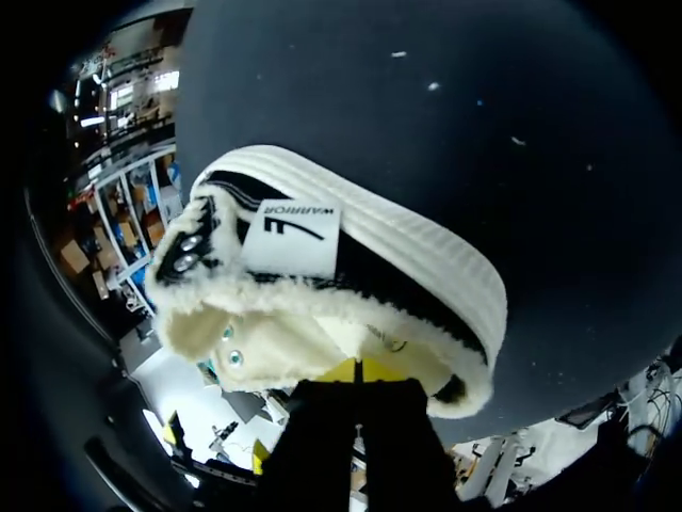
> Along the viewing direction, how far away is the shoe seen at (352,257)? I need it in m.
~0.080 metres
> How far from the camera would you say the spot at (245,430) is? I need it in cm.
~219.2 centimetres
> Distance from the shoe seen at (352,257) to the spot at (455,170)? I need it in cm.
~5.6 centimetres
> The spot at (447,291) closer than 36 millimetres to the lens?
Nope
